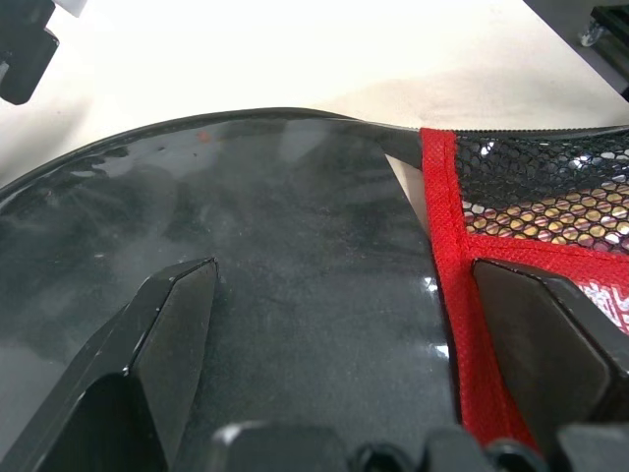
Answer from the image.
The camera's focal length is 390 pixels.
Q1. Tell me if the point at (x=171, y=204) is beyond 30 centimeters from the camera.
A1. no

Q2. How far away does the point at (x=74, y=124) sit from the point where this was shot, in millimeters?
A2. 181 millimeters

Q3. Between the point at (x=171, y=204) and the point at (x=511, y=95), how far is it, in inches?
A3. 6.1 inches

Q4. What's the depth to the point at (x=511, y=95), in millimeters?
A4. 175 millimeters

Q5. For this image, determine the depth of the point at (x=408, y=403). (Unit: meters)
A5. 0.087 meters

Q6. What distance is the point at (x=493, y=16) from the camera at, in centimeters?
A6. 21.9 centimeters

